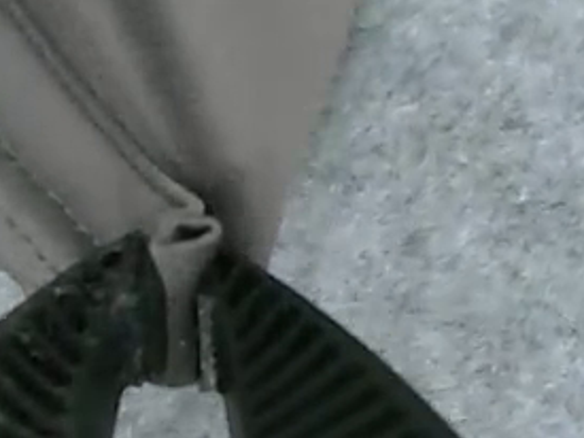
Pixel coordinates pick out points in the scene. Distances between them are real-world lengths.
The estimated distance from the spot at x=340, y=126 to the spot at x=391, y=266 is 0.032 meters.
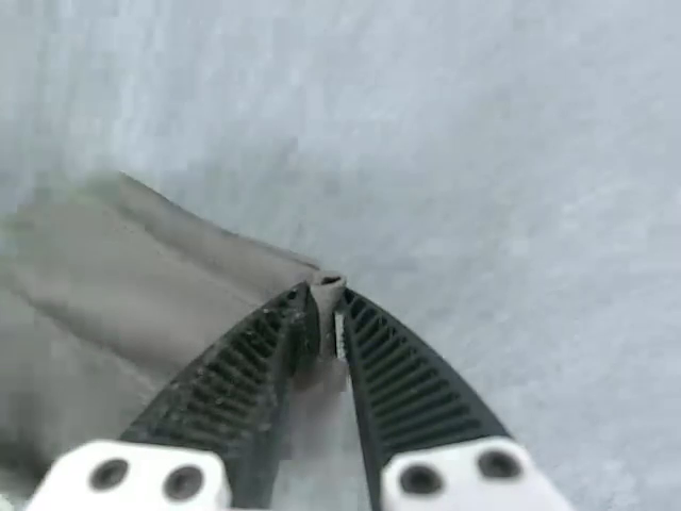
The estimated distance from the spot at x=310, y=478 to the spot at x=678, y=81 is 0.400 meters.
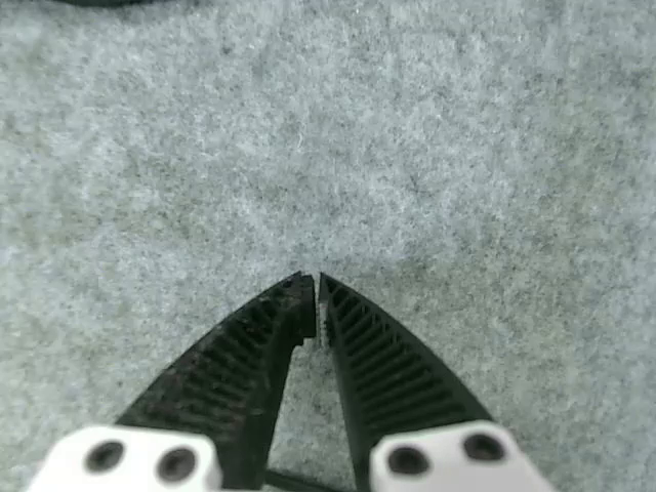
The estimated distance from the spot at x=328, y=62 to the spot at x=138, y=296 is 0.086 meters.
